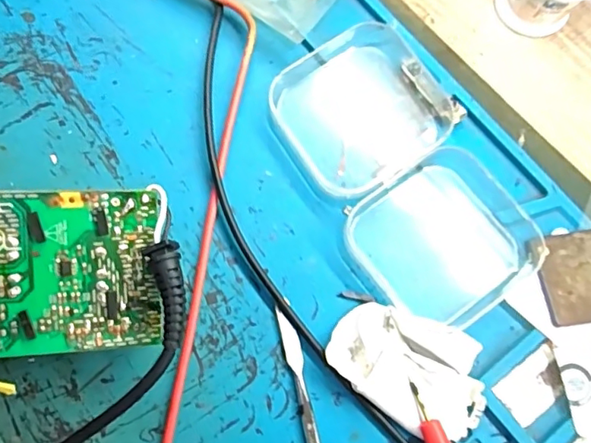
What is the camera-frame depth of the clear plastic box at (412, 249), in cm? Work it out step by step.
Opposite edges: (319, 46), (485, 314)
Real size across the line of sight ≈ 13.5 cm
Size in pixels = √((485 − 319)² + (314 − 46)²) = 315 px
Focal length ≈ 540 px
Distance = focal length × real size / size in pixels = 540 × 13.5 / 315 = 23.1 cm
